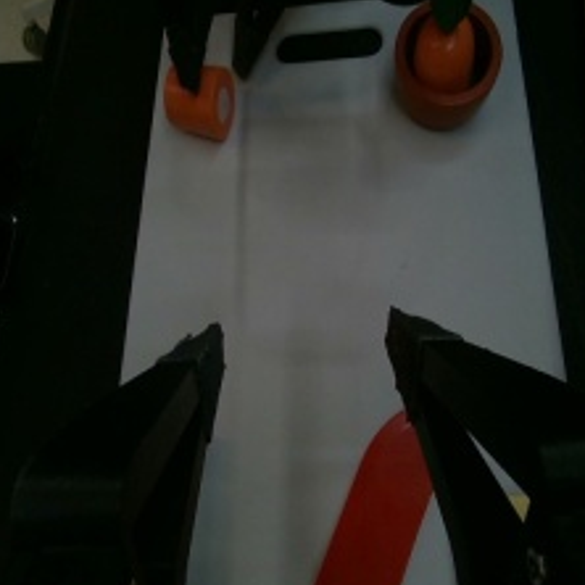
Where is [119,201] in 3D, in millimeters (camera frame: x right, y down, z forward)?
(-139, -55, 328)

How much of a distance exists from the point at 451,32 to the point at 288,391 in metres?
0.207

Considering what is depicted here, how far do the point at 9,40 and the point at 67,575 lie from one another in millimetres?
1968

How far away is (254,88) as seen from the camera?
0.341 m

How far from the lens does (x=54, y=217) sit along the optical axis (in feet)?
1.092

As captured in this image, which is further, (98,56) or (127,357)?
(98,56)

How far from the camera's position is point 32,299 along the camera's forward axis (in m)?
0.314

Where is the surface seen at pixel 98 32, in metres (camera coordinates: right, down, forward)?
(-0.184, -0.185, 0.385)

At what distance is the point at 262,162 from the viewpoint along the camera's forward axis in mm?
320

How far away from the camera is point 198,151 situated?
33.1cm

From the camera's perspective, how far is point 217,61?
354mm

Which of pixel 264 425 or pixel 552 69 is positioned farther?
pixel 552 69

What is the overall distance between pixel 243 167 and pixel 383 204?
0.109 m

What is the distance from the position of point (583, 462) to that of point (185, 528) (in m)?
0.088

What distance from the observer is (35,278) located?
31.9 cm

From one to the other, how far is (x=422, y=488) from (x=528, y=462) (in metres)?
0.179

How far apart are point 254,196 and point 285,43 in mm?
113

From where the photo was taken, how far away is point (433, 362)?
0.364 feet

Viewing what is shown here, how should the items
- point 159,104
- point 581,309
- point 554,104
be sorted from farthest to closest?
1. point 159,104
2. point 554,104
3. point 581,309

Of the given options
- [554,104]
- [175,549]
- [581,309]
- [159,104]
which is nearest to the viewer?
[175,549]

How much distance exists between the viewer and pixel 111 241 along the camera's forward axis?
1.047ft

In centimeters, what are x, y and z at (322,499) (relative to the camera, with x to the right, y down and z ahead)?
(1.8, 9.3, 24.9)
